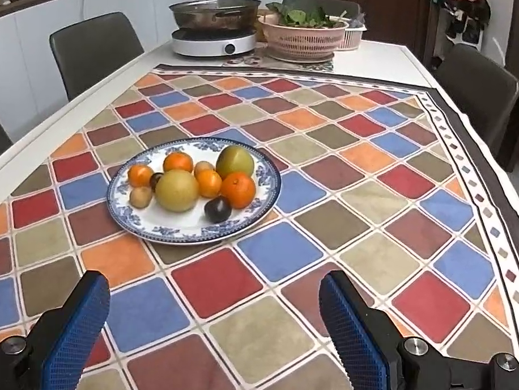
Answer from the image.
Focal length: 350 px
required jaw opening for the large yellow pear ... 0.050 m
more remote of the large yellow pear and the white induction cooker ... the white induction cooker
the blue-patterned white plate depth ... 0.363 m
